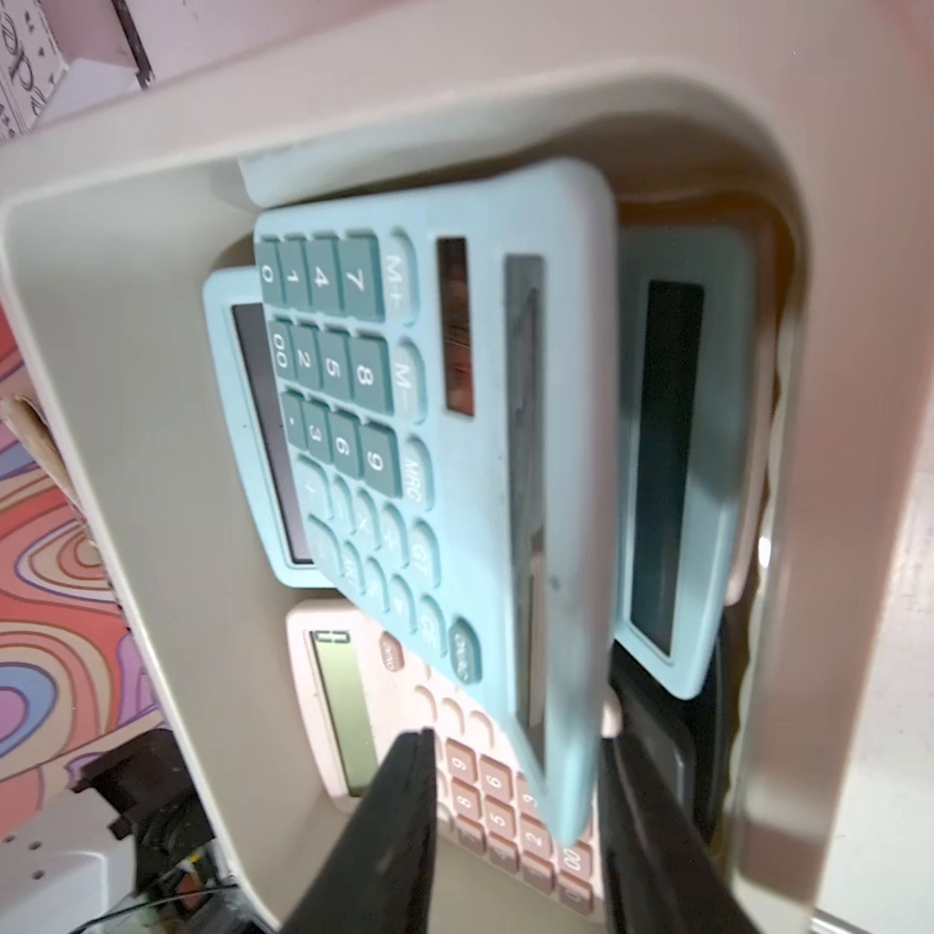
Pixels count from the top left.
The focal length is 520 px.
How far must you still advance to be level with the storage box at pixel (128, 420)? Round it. 9 centimetres.
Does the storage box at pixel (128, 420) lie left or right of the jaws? Left.
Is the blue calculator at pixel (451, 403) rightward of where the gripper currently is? No.
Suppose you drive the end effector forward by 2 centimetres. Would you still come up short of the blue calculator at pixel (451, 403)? Yes.
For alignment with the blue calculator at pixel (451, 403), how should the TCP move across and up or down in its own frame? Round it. Left 2 centimetres and up 5 centimetres.
